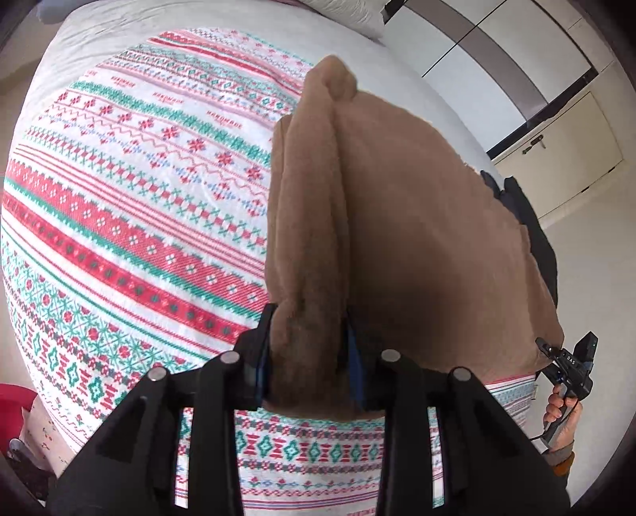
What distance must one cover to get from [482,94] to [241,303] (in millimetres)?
2296

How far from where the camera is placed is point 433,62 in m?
1.42

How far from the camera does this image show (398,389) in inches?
2.42

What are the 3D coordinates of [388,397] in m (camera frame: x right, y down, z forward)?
(0.026, 0.047, 0.066)

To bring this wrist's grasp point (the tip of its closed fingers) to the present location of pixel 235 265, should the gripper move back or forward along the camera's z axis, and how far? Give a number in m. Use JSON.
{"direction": "forward", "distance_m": 0.028}

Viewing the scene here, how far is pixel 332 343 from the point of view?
0.340 feet

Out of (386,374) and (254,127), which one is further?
(254,127)

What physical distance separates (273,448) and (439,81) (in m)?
2.41

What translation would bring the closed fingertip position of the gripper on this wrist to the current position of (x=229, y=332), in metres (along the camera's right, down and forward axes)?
(-0.048, 0.014, 0.008)

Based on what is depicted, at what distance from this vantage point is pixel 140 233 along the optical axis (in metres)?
0.13

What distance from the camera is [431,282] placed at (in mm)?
180

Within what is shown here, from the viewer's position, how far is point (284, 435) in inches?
4.98

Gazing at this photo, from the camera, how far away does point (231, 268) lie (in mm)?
156

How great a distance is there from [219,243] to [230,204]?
0.03 m

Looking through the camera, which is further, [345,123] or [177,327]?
[345,123]

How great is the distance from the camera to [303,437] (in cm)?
13.1

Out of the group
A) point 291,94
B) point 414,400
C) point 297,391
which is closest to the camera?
point 414,400

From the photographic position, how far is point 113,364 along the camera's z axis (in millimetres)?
94

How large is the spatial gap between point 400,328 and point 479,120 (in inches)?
86.65

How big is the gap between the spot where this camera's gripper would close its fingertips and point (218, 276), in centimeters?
6.3

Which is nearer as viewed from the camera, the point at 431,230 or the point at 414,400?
the point at 414,400

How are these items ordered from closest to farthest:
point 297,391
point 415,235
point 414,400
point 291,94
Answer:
point 414,400 → point 297,391 → point 415,235 → point 291,94

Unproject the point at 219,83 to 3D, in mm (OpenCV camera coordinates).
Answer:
(-103, -196, 220)

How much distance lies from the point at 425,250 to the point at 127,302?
0.22 meters

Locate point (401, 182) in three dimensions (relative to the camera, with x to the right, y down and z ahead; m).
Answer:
(0.082, -0.061, 0.198)

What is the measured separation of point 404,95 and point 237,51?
1.926 ft

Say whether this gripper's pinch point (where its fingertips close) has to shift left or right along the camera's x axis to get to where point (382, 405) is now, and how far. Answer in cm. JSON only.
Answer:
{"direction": "right", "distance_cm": 2.5}
